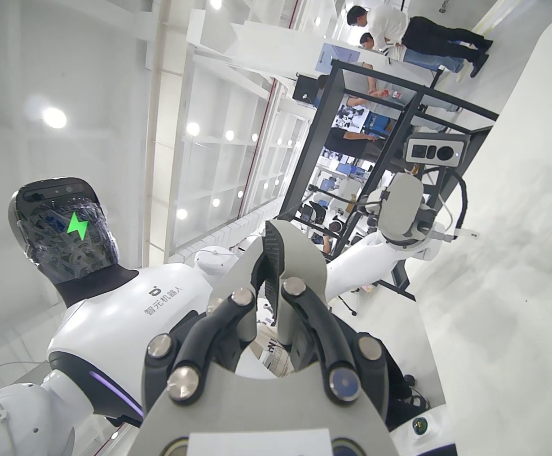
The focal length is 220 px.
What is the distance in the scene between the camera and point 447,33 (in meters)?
2.040

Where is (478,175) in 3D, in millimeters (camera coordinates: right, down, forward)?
(502, -129, 495)

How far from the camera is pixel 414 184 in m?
0.276

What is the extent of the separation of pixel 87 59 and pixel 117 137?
124.7cm

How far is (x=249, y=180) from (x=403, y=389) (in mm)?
6329

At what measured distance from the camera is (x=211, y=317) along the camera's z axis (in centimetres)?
8.4

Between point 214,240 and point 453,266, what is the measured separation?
6221 mm

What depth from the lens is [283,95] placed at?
581.0 centimetres

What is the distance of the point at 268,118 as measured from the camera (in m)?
6.002

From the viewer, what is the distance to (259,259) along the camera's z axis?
118mm

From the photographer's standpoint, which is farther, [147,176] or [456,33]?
[147,176]

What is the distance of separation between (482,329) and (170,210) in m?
4.536

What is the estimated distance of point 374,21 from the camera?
85.43 inches

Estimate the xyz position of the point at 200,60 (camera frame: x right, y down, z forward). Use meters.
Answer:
(-1.288, -2.865, 3.408)

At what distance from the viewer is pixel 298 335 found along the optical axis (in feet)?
0.303

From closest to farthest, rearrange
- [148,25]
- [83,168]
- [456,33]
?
[456,33], [148,25], [83,168]

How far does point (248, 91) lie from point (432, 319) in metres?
5.871

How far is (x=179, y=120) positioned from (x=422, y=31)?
3552 millimetres

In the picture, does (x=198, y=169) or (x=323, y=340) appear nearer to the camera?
(x=323, y=340)

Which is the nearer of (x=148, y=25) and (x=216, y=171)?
(x=148, y=25)

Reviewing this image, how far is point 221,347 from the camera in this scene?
80mm

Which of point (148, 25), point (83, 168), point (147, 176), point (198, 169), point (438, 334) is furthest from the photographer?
point (198, 169)

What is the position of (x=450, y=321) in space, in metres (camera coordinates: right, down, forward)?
(0.327, 0.176, 0.394)
